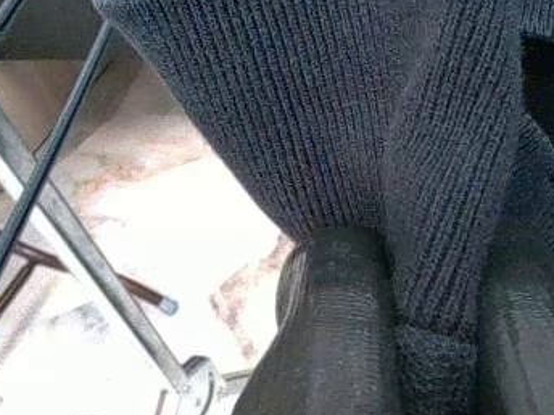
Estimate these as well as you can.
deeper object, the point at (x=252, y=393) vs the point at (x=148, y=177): point at (x=148, y=177)
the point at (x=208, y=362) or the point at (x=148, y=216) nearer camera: point at (x=208, y=362)
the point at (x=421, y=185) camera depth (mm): 74
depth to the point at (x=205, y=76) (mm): 94
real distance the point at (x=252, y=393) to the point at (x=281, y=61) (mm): 47
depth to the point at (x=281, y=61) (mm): 92
